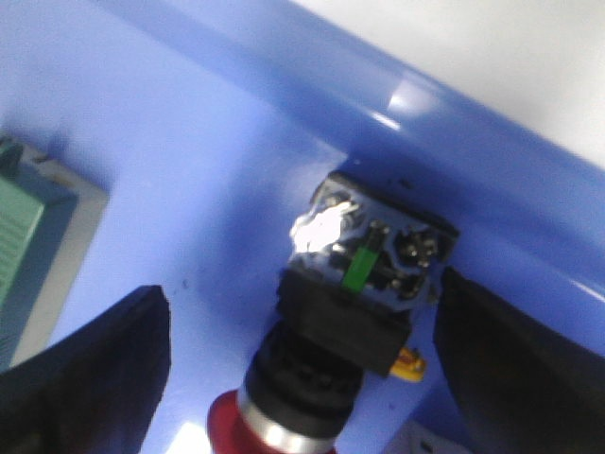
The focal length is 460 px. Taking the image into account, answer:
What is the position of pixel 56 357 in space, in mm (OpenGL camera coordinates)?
(-41, -25, -79)

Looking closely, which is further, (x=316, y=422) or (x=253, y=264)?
(x=253, y=264)

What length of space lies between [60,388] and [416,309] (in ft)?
0.229

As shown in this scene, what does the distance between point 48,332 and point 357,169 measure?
109 millimetres

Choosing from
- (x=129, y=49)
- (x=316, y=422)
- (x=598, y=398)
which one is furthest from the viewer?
(x=129, y=49)

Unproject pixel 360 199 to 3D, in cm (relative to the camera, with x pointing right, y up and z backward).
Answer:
(1.2, 0.2, -9.9)

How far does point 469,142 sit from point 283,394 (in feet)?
0.225

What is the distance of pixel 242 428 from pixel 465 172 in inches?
3.11

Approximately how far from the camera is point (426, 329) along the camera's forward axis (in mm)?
128

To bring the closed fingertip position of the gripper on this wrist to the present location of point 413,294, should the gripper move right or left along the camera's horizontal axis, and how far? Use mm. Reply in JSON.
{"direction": "right", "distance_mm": 24}

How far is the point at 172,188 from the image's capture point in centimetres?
13.4

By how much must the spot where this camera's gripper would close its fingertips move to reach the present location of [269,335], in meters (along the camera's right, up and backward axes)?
(-0.008, 0.001, 0.000)

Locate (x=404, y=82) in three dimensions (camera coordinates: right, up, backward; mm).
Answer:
(20, 24, -91)

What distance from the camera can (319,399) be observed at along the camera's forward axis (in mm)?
106

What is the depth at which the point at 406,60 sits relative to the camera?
0.393ft

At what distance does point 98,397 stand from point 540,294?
0.105m

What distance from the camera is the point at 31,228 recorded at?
11.2cm

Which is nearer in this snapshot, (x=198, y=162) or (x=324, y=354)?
(x=324, y=354)

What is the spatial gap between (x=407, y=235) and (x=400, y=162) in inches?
0.81

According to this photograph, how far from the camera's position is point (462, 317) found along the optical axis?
0.336 ft

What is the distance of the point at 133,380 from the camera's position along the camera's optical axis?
95 millimetres

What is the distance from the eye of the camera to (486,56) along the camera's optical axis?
0.117 metres

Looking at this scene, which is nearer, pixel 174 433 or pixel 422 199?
pixel 422 199

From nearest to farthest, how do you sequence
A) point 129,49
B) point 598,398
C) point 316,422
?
1. point 598,398
2. point 316,422
3. point 129,49

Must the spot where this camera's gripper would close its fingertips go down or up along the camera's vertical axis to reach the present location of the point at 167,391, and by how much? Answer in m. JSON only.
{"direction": "down", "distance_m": 0.023}

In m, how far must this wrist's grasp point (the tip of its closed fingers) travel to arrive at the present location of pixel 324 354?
0.010

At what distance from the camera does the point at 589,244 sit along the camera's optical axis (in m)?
0.096
